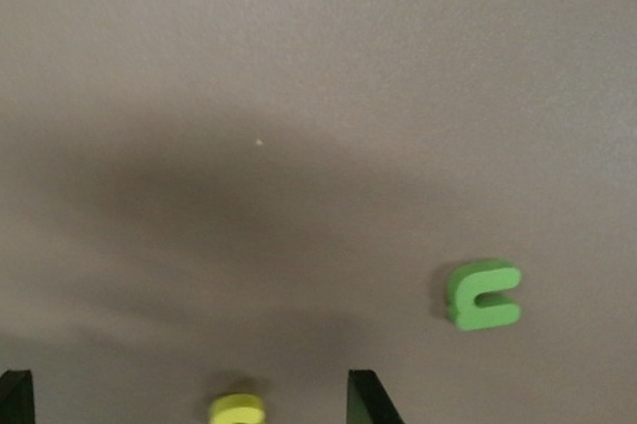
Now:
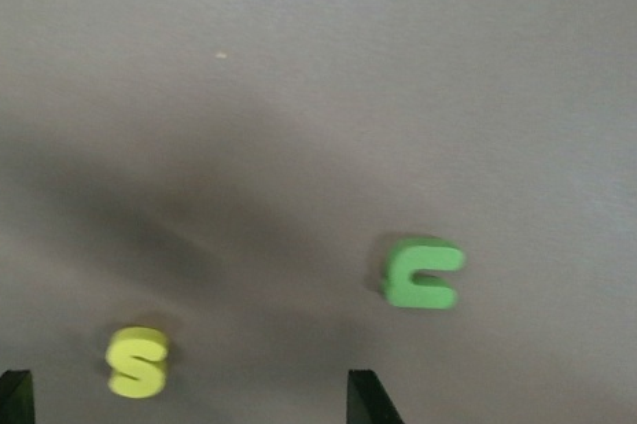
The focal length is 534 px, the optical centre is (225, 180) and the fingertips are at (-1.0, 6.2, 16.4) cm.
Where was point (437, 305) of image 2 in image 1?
[503, 322]
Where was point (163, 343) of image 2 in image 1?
[259, 406]
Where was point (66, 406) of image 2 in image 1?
out of view
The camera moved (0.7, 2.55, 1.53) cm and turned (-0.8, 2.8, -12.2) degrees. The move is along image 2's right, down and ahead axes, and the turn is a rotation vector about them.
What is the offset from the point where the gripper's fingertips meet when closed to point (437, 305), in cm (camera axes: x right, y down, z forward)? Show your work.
Match in image 1: (503, 322)
Lens distortion: small
With the camera's turn undone = (503, 322) rotated by (0.8, -2.8, 12.2) degrees = (436, 362)
Shift in y = 362 − 305 = 57 px
Pixels from centre = 362 − 180 = 182 px
Depth = (focal length × move down − pixels from centre × move ahead) / shift = (534 × 2.55 − 182 × 1.53) / 57 = (1361.7 − 278.46) / 57 = 1083.24 / 57 = 19.0 cm
Right of the camera = (x − centre x) × depth / focal length = (437 − 225) × 19.0 / 534 = 7.5 cm
Down from the camera = (y − centre y) × depth / focal length = (305 − 180) × 19.0 / 534 = 4.4 cm
From the fingertips = (right, down, depth) − fingertips = (7.5, 4.4, 19.0) − (-1.0, 6.2, 16.4) = (8.5, -1.8, 2.6) cm
Is that point where the fingertips would close? no
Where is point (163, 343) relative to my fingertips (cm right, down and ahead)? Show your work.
Match in image 1: (259, 406)
Lens distortion: small
With the camera's turn undone = (259, 406) rotated by (0.8, -2.8, 12.2) degrees = (185, 397)
Shift in y = 397 − 343 = 54 px
Pixels from centre = 397 − 180 = 217 px
Depth = (focal length × move down − pixels from centre × move ahead) / shift = (534 × 2.55 − 217 × 1.53) / 54 = (1361.7 − 332.01) / 54 = 1029.69 / 54 = 19.1 cm
Right of the camera = (x − centre x) × depth / focal length = (163 − 225) × 19.1 / 534 = -2.2 cm
Down from the camera = (y − centre y) × depth / focal length = (343 − 180) × 19.1 / 534 = 5.8 cm
From the fingertips = (right, down, depth) − fingertips = (-2.2, 5.8, 19.1) − (-1.0, 6.2, 16.4) = (-1.2, -0.4, 2.7) cm
Is that point where the fingertips would close? no
